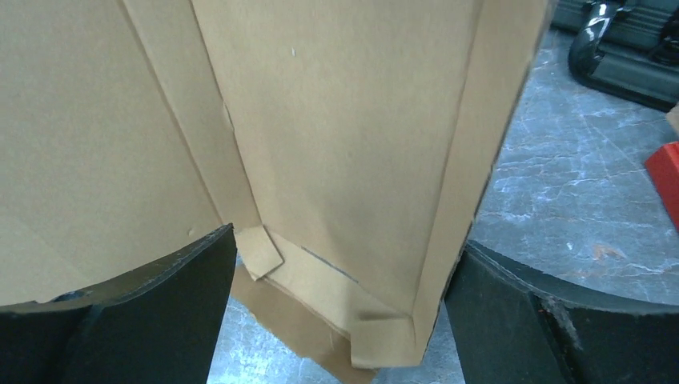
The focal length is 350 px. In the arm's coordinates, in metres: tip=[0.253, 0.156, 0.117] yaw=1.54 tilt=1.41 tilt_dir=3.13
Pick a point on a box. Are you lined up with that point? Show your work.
Box: pixel (298, 119)
Spot straight below the gripper: (354, 286)
Error right in the image ≈ -0.012 m
Error up in the image ≈ 0.043 m
Image right, in the arm's axes = (cos(yaw), sin(yaw)) = (cos(1.54), sin(1.54)) = (0.031, 1.000)
Image up, in the arm's axes = (-sin(yaw), cos(yaw)) = (-1.000, 0.031)
Move = error right × image right + error up × image up = -0.012 × (0.031, 1.000) + 0.043 × (-1.000, 0.031) = (-0.043, -0.011) m
New position = tip + move = (0.253, 0.156) + (-0.043, -0.011) = (0.210, 0.145) m
Distance to move = √((-0.043)² + (-0.011)²) = 0.044 m
Lined up (within 0.02 m)? 0.044 ≥ 0.02, so no
